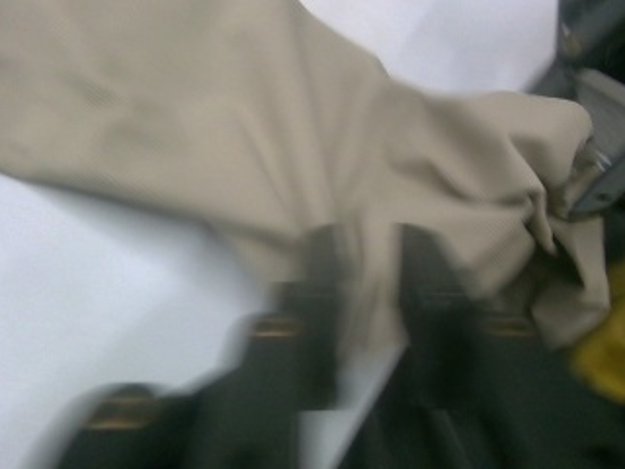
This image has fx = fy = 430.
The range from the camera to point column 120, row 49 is 16.0 centimetres.
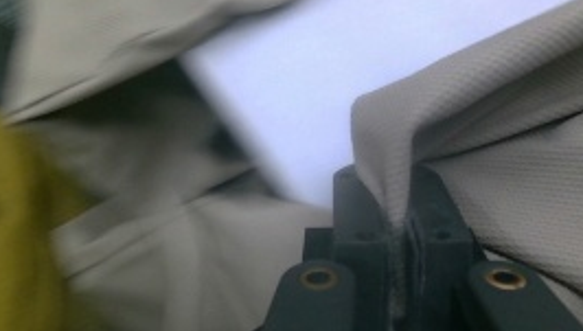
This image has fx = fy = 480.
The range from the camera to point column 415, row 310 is 7.6 centimetres.
